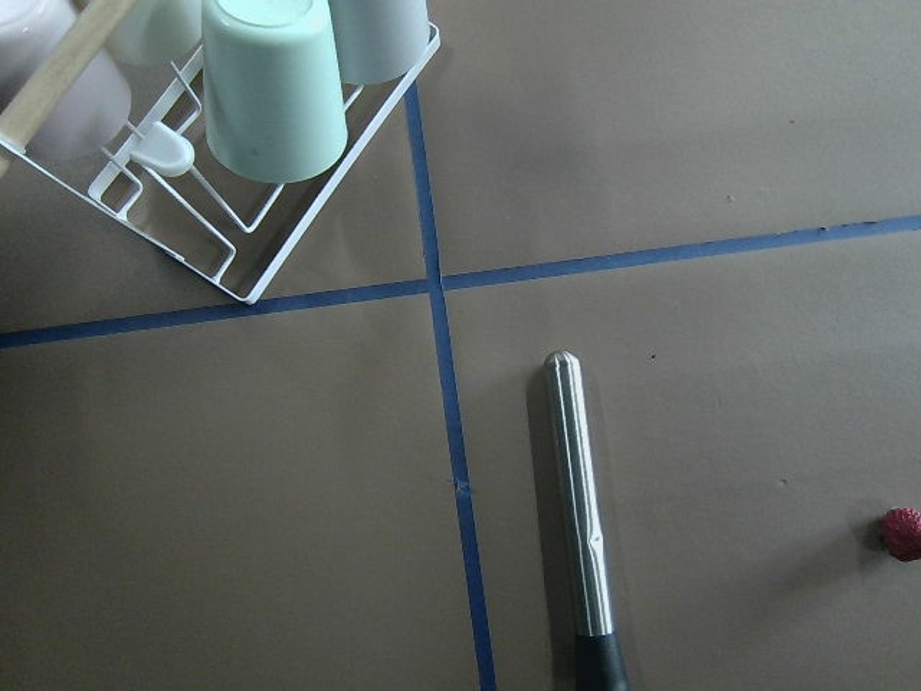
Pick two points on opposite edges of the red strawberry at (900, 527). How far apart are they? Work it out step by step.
True span ~ 3.1 cm
Opposite edges: (900, 508), (900, 560)
Span in pixels = 560 - 508 = 52 px
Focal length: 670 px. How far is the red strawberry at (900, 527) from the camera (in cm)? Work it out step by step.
Depth = focal length * true span / span in pixels = 670 * 3.1 / 52 = 39.9 cm
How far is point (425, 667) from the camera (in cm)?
41.4
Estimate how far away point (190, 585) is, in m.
0.419
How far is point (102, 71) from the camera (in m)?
0.350
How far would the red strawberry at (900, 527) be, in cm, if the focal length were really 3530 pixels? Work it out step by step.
Depth = focal length * true span / span in pixels = 3530 * 3.1 / 52 = 210.4 cm
